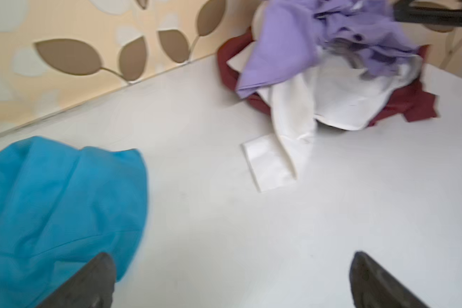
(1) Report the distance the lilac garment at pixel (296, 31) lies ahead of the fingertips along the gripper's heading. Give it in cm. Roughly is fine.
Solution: ~36 centimeters
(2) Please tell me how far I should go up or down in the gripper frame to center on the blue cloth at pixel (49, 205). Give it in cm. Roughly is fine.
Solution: down: 12 centimeters
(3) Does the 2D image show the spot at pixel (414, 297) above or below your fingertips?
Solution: below
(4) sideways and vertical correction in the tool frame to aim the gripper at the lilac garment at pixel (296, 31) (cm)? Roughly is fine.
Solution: right: 11 centimeters, then up: 5 centimeters
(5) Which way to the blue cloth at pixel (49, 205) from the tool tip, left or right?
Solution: left
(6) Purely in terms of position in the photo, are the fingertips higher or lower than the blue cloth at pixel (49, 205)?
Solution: lower
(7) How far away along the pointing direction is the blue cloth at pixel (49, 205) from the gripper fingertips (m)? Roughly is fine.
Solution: ~0.16 meters
